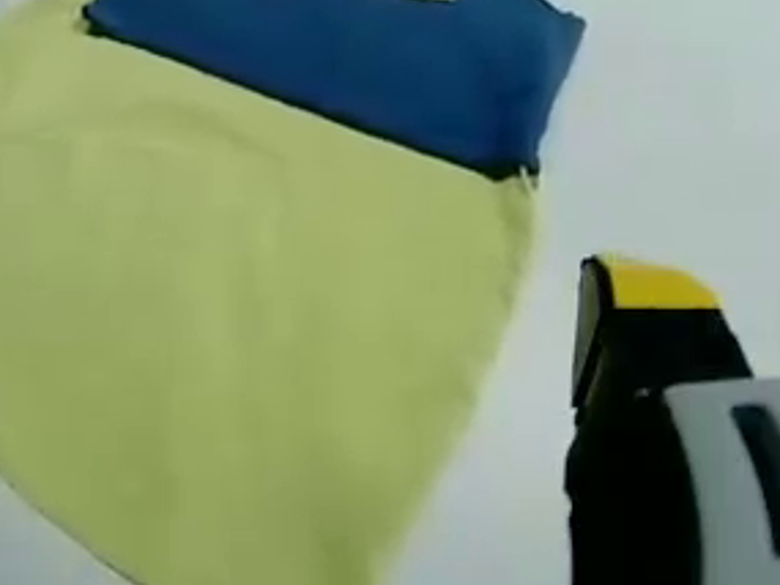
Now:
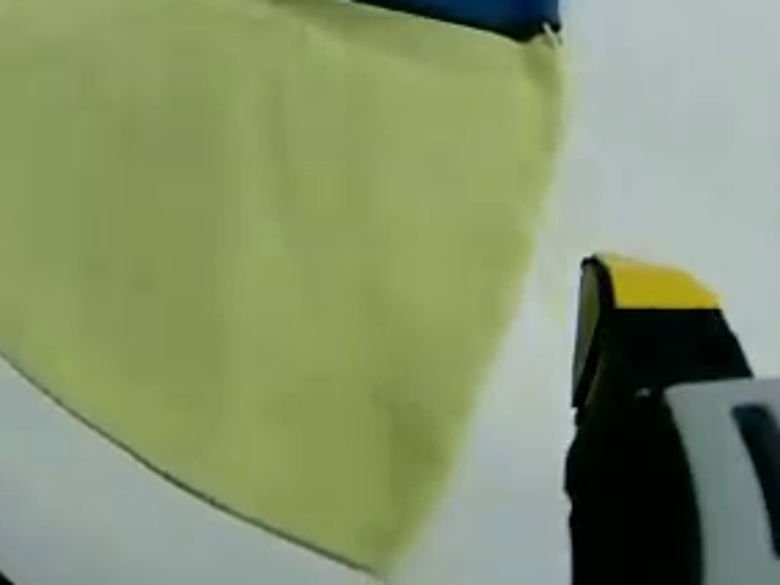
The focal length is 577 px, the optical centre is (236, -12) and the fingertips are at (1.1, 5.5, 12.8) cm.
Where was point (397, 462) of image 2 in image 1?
[330, 576]
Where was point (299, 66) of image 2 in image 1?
[268, 182]
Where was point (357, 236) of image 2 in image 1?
[309, 368]
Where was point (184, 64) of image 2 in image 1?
[154, 164]
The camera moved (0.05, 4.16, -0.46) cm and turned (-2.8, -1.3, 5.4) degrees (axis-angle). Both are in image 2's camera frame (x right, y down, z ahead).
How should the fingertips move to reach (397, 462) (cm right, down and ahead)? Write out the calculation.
Same point in image 1: (330, 576)
Lens distortion: too large to triangulate
Depth by eye ≈ 12.5 cm
Right of the camera ≈ 4.8 cm
Down from the camera ≈ 14.3 cm
From the fingertips = (right, down, depth) − fingertips = (4.8, 14.3, 12.5) − (1.1, 5.5, 12.8) = (3.7, 8.8, -0.3) cm
Between the fingers? no
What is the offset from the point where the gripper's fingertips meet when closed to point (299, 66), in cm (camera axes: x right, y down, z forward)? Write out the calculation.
Same point in image 1: (268, 182)
Lens distortion: too large to triangulate
Depth by eye ≈ 26.8 cm
Right of the camera = (x − centre x) × depth / focal length = (299 − 236) × 26.8 / 577 = 2.9 cm
Down from the camera = (y − centre y) × depth / focal length = (66 − (-12)) × 26.8 / 577 = 3.6 cm
From the fingertips = (right, down, depth) − fingertips = (2.9, 3.6, 26.8) − (1.1, 5.5, 12.8) = (1.8, -1.9, 14.0) cm
Between the fingers? no
